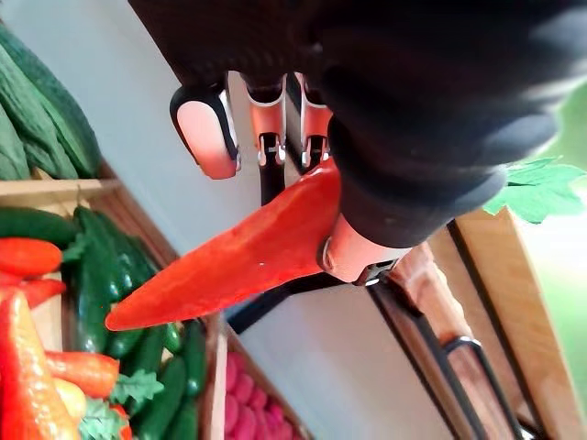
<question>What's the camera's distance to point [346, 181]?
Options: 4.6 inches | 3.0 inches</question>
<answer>3.0 inches</answer>
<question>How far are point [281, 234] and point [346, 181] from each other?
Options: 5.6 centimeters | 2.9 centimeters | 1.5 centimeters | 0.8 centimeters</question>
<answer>5.6 centimeters</answer>
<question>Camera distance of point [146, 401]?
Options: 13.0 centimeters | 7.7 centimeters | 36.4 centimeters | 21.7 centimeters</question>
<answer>36.4 centimeters</answer>
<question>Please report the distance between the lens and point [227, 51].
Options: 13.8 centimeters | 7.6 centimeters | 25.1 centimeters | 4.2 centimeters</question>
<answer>7.6 centimeters</answer>
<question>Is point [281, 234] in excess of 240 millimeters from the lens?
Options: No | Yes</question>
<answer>No</answer>
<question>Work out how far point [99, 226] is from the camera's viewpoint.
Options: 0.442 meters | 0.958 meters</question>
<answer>0.442 meters</answer>
